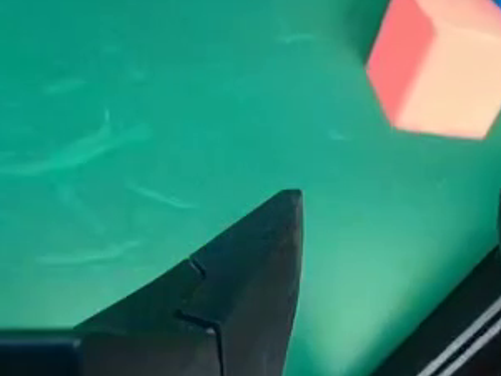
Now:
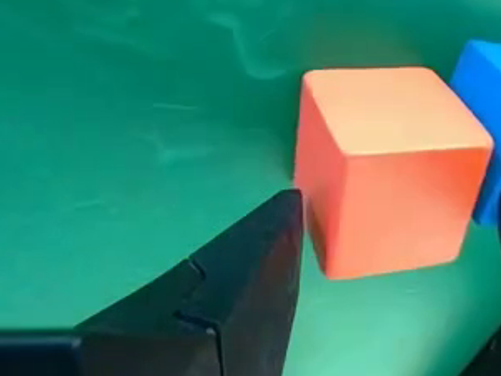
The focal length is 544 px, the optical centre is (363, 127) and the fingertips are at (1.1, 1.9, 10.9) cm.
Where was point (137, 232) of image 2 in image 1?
[257, 96]
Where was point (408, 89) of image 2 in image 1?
out of view
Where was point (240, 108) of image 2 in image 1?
[345, 6]
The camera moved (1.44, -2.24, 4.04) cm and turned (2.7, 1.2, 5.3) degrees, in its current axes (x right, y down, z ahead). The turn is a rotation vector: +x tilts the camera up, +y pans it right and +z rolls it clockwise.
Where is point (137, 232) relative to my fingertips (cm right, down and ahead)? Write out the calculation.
Match in image 1: (257, 96)
Lens distortion: small
With the camera's turn undone = (257, 96) rotated by (-2.7, -1.2, -5.3) degrees = (244, 132)
Shift in x = 244 − 137 = 107 px
Pixels from centre = 244 − 363 = -119 px
Depth = (focal length × move right − pixels from centre × move ahead) ÷ shift = (544 × 1.44 − (-119) × 4.04) ÷ 107 = (783.36 − (-480.76)) ÷ 107 = 1264.12 ÷ 107 = 11.8 cm
Right of the camera = (x − centre x) × depth ÷ focal length = (137 − 363) × 11.8 ÷ 544 = -4.9 cm
Down from the camera = (y − centre y) × depth ÷ focal length = (232 − 127) × 11.8 ÷ 544 = 2.3 cm
From the fingertips = (right, down, depth) − fingertips = (-4.9, 2.3, 11.8) − (1.1, 1.9, 10.9) = (-6.0, 0.4, 0.9) cm
Between the fingers? no
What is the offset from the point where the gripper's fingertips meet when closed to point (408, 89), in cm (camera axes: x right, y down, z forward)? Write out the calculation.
Match in image 1: out of view, so can't triangulate
Estimated depth ≈ 10.8 cm
Right of the camera = (x − centre x) × depth ÷ focal length = (408 − 363) × 10.8 ÷ 544 = 0.9 cm
Down from the camera = (y − centre y) × depth ÷ focal length = (89 − 127) × 10.8 ÷ 544 = -0.8 cm
From the fingertips = (right, down, depth) − fingertips = (0.9, -0.8, 10.8) − (1.1, 1.9, 10.9) = (-0.2, -2.7, -0.1) cm
Between the fingers? no
